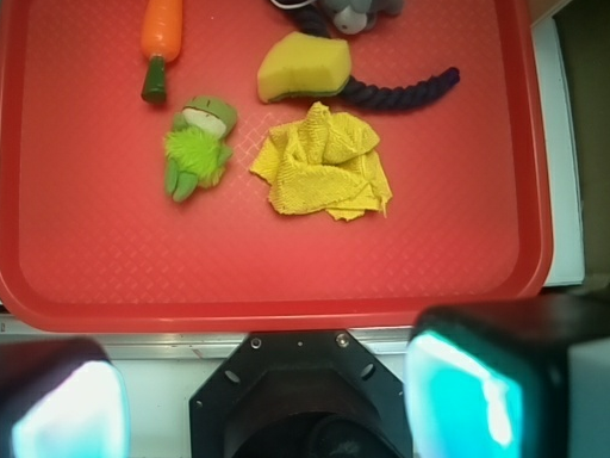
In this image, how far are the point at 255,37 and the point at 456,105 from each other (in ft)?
0.53

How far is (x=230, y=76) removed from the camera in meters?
0.28

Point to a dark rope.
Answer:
(312, 20)

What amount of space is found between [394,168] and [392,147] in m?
0.02

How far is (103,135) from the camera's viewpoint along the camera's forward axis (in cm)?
27.2

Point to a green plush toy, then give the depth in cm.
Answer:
(195, 148), 24.9 cm

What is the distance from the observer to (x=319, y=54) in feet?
0.81

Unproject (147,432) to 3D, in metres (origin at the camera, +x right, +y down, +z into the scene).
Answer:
(-0.113, 0.147, 0.269)

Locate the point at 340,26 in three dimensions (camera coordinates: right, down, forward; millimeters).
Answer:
(26, -145, 281)

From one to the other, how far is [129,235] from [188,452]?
0.530 feet

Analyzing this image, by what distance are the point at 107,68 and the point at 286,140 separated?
5.74 inches

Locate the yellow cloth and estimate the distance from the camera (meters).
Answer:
(323, 163), 0.269 meters

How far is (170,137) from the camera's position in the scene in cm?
24.7

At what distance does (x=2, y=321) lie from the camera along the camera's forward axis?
0.26 metres

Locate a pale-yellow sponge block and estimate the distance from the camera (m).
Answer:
(303,66), 0.249 m

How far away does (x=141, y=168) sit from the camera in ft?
0.90

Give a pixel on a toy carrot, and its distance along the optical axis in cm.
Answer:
(161, 16), 25.8 cm

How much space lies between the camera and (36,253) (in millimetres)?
264

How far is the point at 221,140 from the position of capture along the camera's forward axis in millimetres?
264
